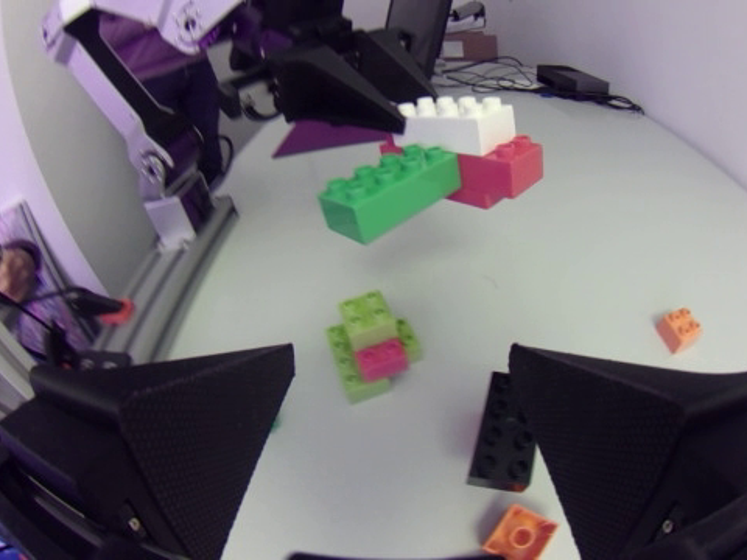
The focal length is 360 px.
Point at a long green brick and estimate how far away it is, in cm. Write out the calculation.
Position in the image: (366, 316)
Opposite edges: (360, 296), (376, 342)
Size in the image = √((376 − 360)² + (342 − 296)²) = 49 px
True size ≈ 3.3 cm
Depth = focal length × true size / size in the image = 360 × 3.3 / 49 = 24.2 cm
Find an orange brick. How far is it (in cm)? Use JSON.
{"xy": [677, 327], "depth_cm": 23.0}
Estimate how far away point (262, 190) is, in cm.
52.8
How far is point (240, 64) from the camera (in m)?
0.256
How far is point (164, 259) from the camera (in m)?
0.341
